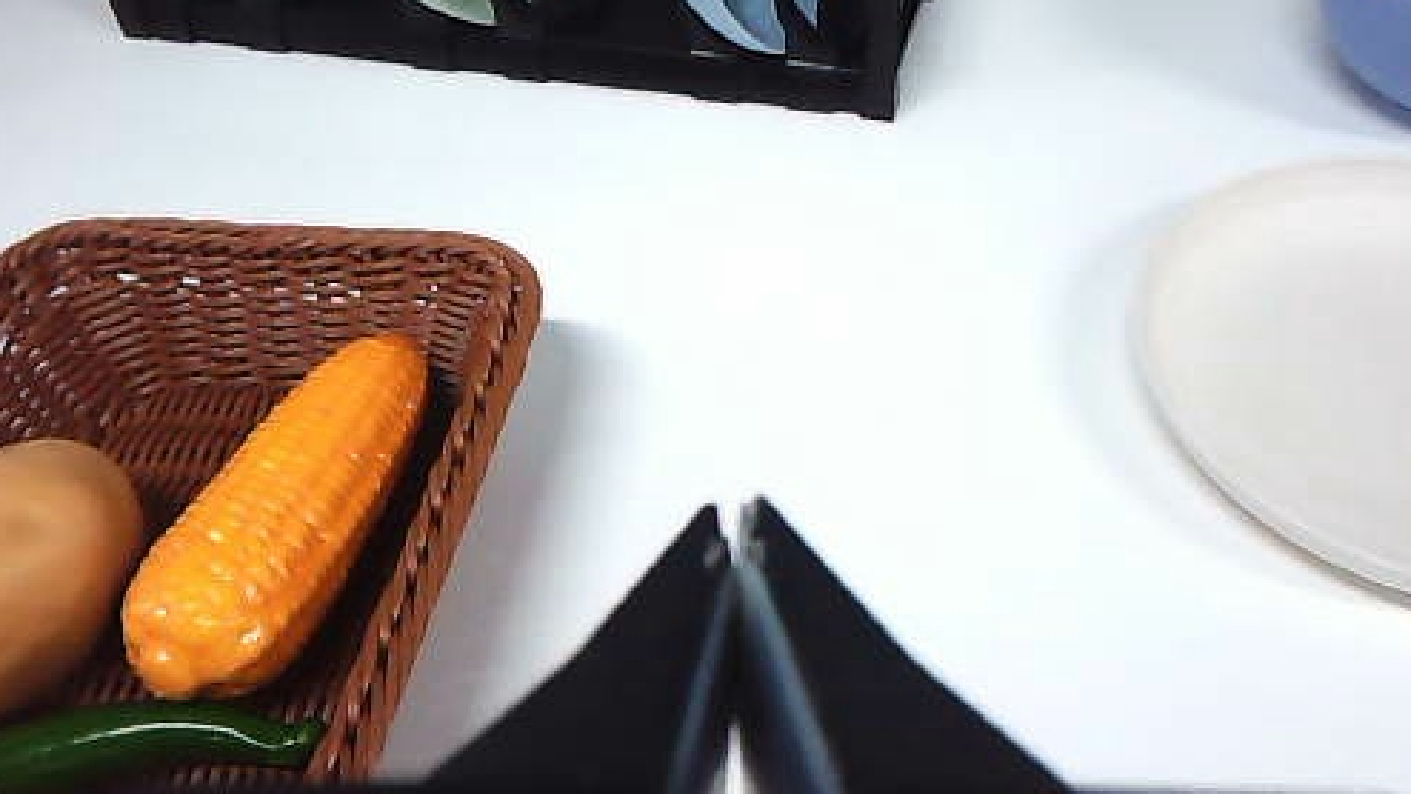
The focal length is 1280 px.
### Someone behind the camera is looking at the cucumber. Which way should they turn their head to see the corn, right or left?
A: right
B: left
A

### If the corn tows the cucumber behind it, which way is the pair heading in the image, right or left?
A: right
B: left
A

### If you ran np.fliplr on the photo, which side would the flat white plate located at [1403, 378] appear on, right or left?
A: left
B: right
A

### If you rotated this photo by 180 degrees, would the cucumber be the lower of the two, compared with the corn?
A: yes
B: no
B

